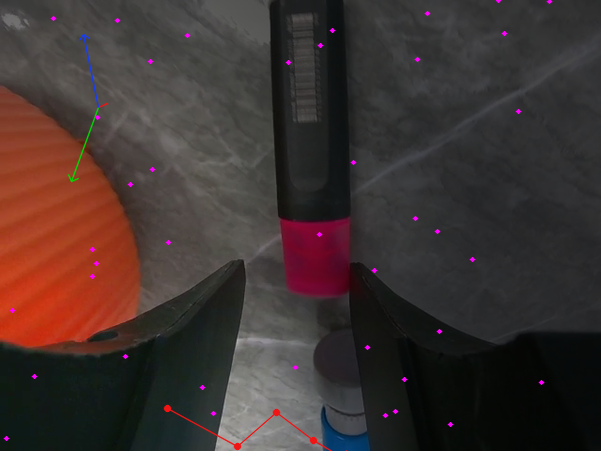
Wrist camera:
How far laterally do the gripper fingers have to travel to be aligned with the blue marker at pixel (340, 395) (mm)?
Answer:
Centering the tool tip on the blue marker at pixel (340, 395) calls for a sideways translation of 19 millimetres right.
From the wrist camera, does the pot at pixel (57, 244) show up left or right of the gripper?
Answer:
The lateral correction needed for the pot at pixel (57, 244) is to the left.
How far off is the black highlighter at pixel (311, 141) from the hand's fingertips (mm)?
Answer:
Measured from the fingertips, the black highlighter at pixel (311, 141) is 52 millimetres away.
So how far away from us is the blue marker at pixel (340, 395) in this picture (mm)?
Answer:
From where the picture was taken, the blue marker at pixel (340, 395) is about 149 millimetres away.
